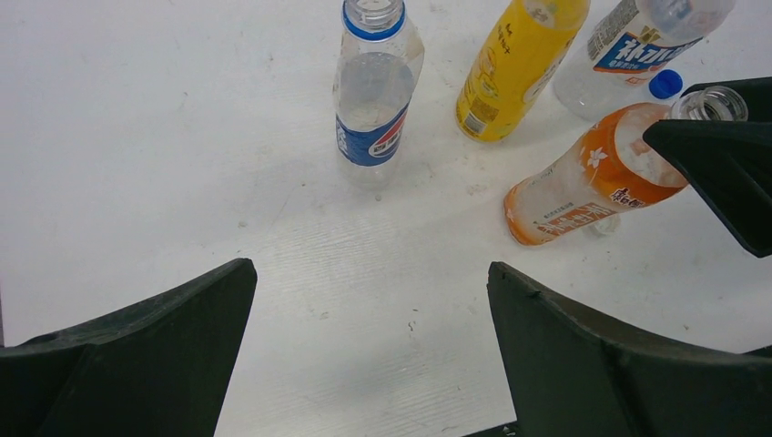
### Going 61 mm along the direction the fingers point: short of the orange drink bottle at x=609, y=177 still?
Yes

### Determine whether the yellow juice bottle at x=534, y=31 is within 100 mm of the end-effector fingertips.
No

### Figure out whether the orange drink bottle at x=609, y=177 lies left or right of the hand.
Right

